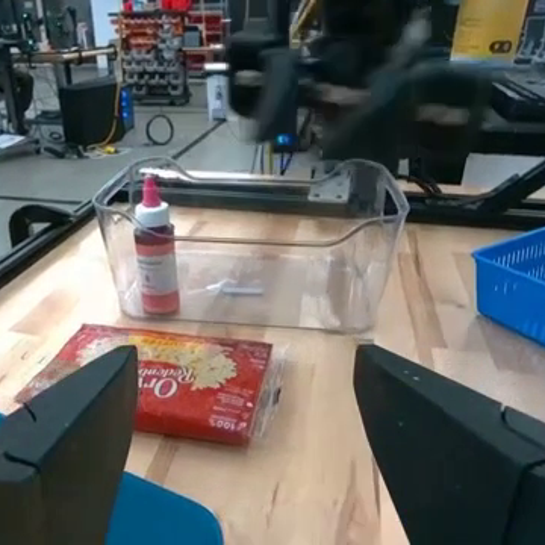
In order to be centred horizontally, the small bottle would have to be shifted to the right.
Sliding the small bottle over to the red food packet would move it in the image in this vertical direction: down.
